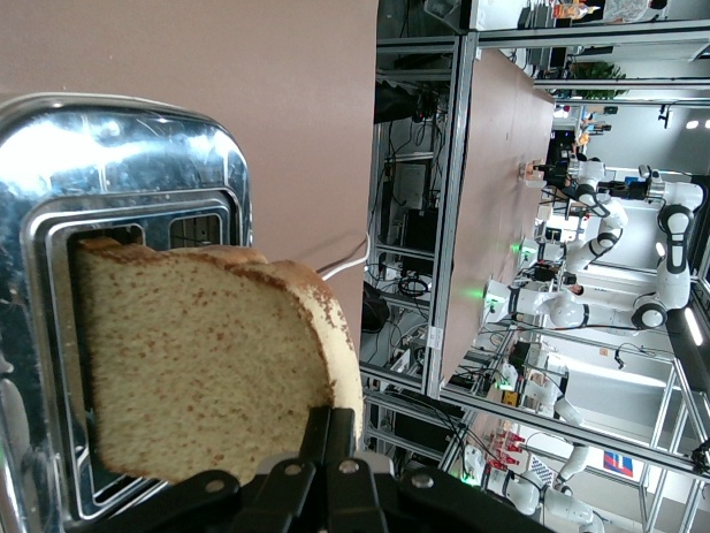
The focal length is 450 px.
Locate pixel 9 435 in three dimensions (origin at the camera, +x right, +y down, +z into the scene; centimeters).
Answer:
(-14.0, 6.9, 18.1)

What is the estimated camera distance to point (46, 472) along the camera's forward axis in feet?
0.640

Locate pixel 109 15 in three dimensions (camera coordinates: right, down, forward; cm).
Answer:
(-19.7, -20.2, 35.9)

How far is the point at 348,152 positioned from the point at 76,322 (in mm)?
578

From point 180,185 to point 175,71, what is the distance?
25.1 centimetres

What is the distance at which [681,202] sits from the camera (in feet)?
5.480

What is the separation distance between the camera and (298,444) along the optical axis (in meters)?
0.162

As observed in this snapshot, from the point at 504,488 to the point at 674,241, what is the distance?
4.884 feet

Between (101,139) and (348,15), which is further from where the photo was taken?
(348,15)

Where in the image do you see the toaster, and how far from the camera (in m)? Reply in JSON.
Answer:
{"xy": [129, 152], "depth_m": 0.201}

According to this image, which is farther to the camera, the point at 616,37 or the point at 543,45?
the point at 543,45

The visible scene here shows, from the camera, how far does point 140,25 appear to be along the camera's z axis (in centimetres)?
38.3

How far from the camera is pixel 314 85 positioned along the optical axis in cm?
61.5

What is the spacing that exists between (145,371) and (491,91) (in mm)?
1541

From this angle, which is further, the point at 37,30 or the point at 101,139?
the point at 37,30

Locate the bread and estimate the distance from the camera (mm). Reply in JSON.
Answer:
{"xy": [198, 359], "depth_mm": 178}

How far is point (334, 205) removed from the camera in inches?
28.18

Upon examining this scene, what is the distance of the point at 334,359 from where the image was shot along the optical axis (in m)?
0.151

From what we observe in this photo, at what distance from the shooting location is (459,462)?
2306 millimetres
